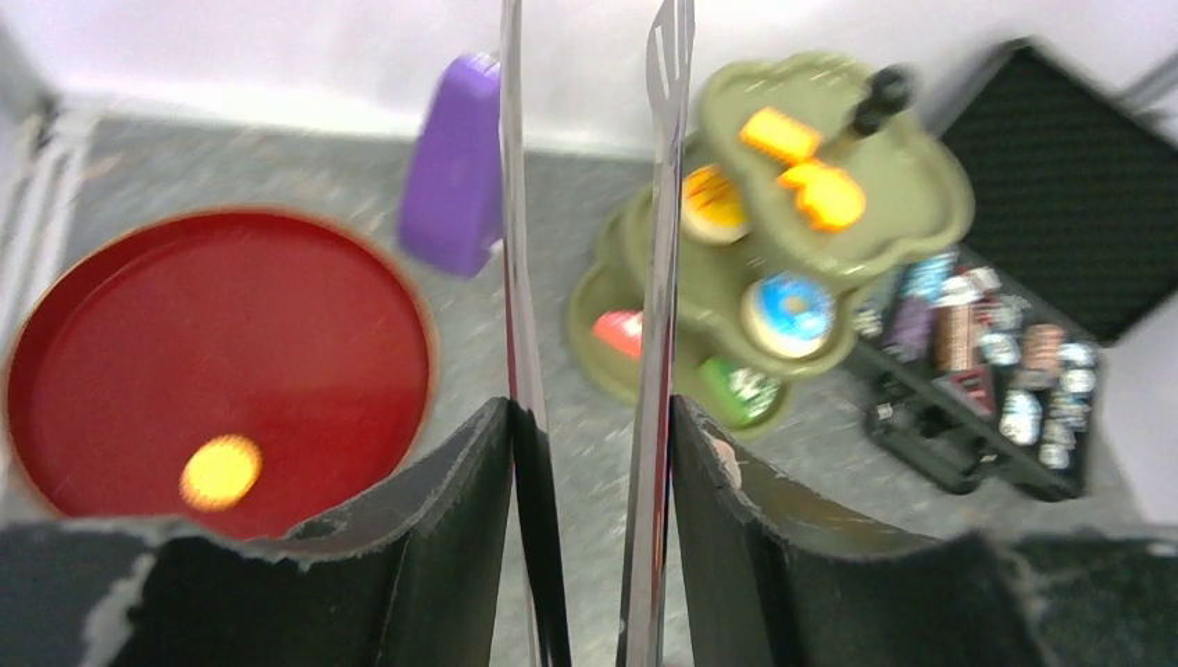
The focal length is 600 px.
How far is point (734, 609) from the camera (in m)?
0.08
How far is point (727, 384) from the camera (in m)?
0.58
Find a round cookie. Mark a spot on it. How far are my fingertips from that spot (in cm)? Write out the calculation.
Where the fingertips would meet: pixel (590, 411), depth ≈ 14.9 cm
Round cookie: pixel (786, 309), depth ≈ 46.0 cm
Forward = object depth − fingertip depth = 46.0 − 14.9 = 31.1 cm
Right of the fingertips ≈ 14.6 cm
Down from the fingertips ≈ -3.9 cm
Straight-line distance = √(forward² + right² + down²) = √(31.1² + 14.6² + (-3.9)²) = 34.6 cm
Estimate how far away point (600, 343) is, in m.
0.59
